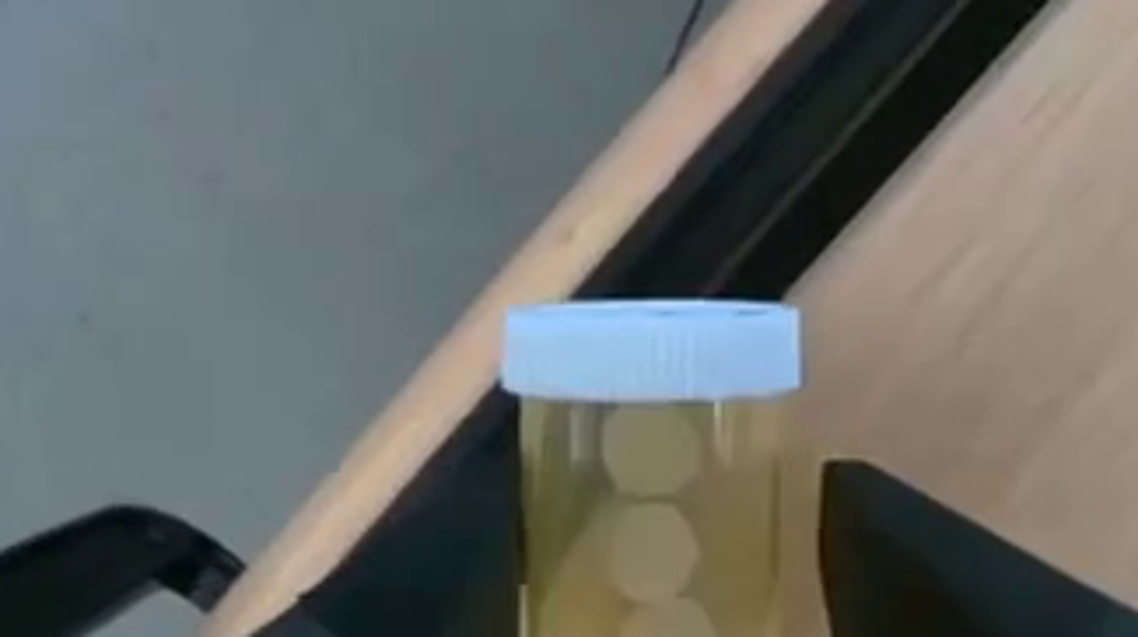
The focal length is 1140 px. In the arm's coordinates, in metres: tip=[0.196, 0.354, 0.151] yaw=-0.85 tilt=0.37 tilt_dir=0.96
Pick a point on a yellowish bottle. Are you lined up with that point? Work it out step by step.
Yellowish bottle: pixel (649, 607)
Spot straight below the gripper: (677, 527)
Gap right in the picture ≈ -0.002 m
Gap up in the picture ≈ -0.004 m
Picture right, in the arm's axes = (cos(yaw), sin(yaw)) = (cos(-0.85), sin(-0.85)) = (0.660, -0.751)
Picture up, in the arm's axes = (-sin(yaw), cos(yaw)) = (0.751, 0.660)
Move = gap right * picture right + gap up * picture up = -0.002 * (0.660, -0.751) + (-0.004) * (0.751, 0.660) = (-0.004, -0.001) m
New position = tip + move = (0.196, 0.354) + (-0.004, -0.001) = (0.192, 0.353) m
Length of the move = sqrt((-0.004)^2 + (-0.001)^2) = 0.004 m
Lined up (within 0.02 m)? 0.004 < 0.02, so yes
